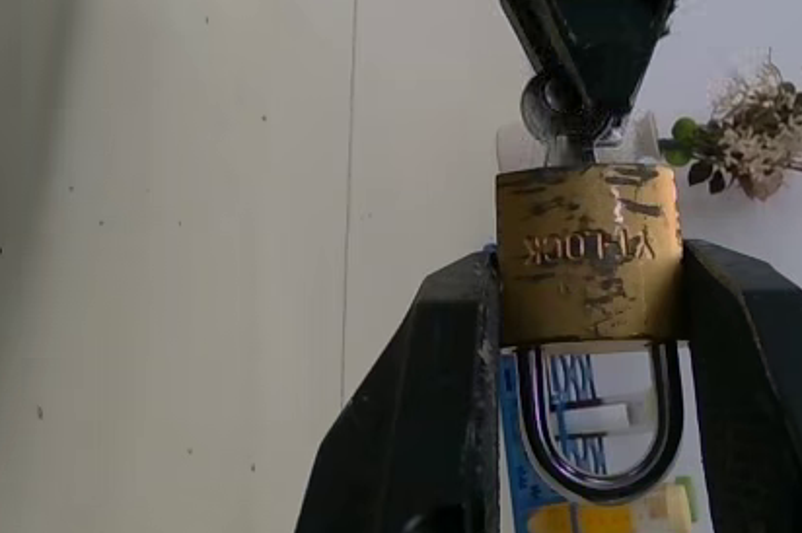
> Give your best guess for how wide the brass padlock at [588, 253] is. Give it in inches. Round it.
~1 inch
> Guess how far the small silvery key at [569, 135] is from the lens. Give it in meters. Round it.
~0.10 meters
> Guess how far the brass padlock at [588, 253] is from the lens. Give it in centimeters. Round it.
~10 centimeters
